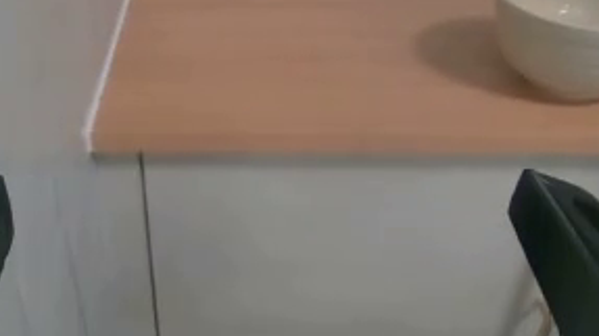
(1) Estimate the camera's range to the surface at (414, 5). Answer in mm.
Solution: 721 mm.
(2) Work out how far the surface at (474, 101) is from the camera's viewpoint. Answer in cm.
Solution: 55.0 cm.
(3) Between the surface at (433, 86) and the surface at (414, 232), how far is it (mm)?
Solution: 118 mm.
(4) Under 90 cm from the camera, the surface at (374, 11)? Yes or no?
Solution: Yes.
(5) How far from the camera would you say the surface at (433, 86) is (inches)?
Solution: 22.3 in.
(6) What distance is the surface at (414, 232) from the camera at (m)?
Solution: 0.547 m.
